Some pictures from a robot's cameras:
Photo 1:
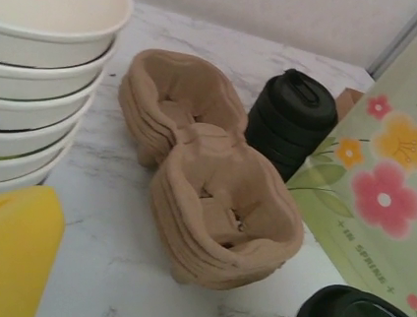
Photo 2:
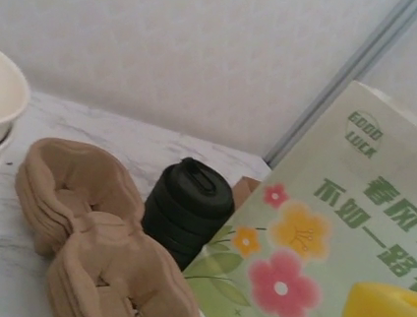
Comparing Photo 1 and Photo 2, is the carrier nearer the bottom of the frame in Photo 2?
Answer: yes
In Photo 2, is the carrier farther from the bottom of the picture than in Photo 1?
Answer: no
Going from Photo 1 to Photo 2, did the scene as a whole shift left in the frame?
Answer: yes
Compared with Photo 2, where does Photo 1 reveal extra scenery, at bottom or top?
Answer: bottom
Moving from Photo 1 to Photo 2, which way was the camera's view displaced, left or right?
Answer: right
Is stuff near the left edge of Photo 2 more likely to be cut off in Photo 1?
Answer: no
